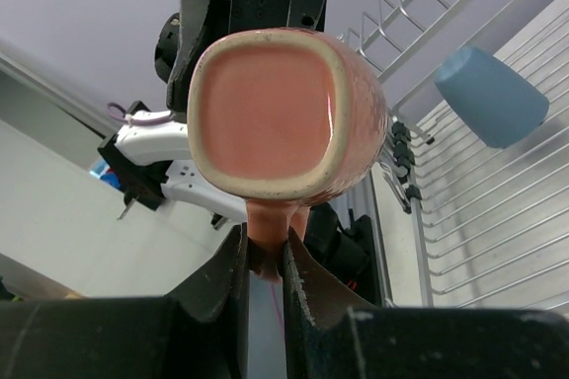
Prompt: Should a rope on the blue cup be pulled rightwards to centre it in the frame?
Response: no

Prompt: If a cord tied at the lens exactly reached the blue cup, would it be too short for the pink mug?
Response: no

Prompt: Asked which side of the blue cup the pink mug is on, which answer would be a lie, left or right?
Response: right

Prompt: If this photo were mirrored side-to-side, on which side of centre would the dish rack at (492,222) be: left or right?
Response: left

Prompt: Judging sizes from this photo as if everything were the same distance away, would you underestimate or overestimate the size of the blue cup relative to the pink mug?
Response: underestimate

